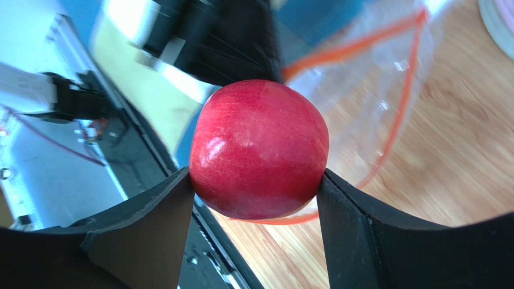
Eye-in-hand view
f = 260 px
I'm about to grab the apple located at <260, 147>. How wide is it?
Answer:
67 mm
